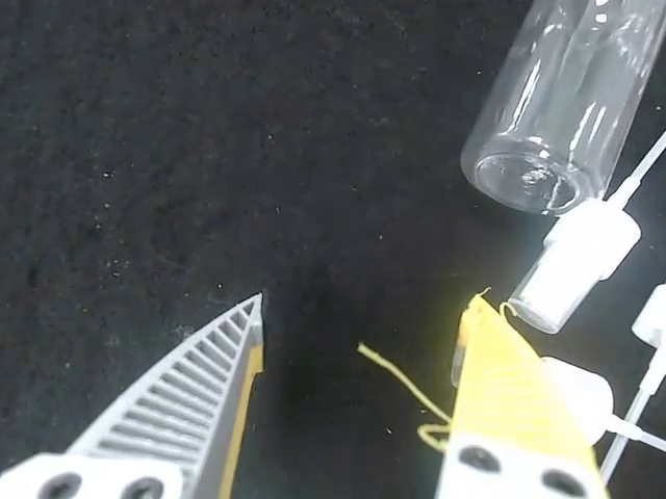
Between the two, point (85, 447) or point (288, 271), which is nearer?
point (85, 447)

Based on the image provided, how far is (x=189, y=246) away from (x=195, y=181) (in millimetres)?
21

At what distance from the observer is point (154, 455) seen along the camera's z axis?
0.260 ft

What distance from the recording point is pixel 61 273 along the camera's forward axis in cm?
14.3

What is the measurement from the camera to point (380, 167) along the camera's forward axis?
6.29 inches

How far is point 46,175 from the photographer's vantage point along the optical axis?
0.484 ft

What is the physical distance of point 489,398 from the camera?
0.304 feet

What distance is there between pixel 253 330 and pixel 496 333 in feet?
0.193

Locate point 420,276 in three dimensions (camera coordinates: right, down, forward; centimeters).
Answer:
(3.3, 1.1, 15.5)

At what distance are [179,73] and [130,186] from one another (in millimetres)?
42

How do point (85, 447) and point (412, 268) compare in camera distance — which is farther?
point (412, 268)

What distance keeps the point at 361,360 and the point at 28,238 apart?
0.108 metres

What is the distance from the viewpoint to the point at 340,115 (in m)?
0.162

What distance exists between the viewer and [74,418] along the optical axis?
0.448 ft

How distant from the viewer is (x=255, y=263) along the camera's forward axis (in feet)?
0.491

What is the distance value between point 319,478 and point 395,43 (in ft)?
0.478

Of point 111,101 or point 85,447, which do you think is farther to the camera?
point 111,101

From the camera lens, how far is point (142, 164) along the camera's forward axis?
0.497 ft

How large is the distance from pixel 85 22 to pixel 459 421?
0.163 metres

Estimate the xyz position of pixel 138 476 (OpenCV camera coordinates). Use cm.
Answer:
(-2.7, 3.5, 7.0)

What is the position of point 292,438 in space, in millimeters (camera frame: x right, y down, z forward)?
(-8, 58, 142)
